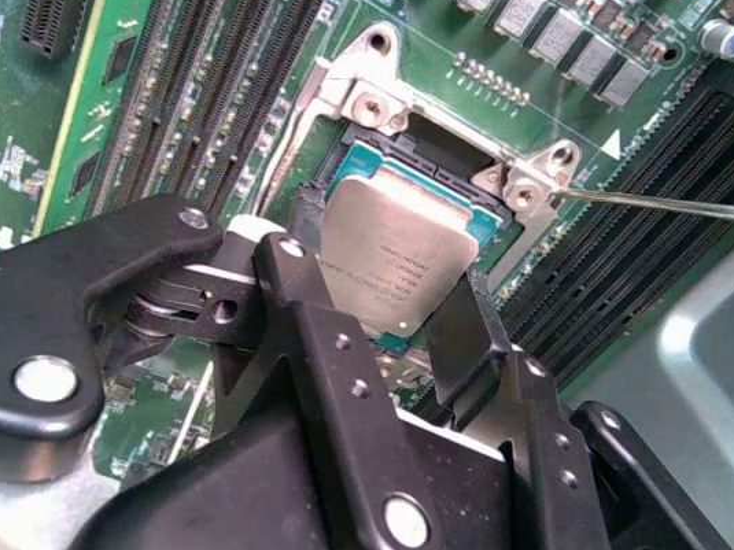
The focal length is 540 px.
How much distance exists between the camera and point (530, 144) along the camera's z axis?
5.62 inches

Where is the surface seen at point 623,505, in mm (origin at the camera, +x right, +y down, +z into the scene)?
(48, 43, 102)

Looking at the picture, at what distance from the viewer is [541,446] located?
90mm

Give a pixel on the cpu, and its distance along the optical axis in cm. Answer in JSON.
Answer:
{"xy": [394, 255], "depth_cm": 14.8}

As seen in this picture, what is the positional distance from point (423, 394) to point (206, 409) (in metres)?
0.077

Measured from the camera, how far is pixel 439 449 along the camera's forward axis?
85 millimetres

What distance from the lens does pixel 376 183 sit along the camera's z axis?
138 millimetres

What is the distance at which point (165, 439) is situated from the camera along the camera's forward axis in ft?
0.651

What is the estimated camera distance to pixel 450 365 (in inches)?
5.30

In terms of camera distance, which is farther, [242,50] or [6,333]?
[242,50]

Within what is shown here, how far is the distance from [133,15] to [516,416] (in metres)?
0.111

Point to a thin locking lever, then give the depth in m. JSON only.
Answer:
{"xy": [677, 207], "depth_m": 0.113}

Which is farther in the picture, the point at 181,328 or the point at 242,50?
the point at 242,50

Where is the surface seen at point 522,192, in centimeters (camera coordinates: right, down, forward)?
(4.1, -2.2, 14.4)

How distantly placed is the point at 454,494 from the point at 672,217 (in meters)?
0.115

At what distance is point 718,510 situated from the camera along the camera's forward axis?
0.445 feet

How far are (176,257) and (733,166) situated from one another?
0.460ft

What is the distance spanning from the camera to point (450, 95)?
0.443 feet

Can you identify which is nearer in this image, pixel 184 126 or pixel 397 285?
pixel 184 126
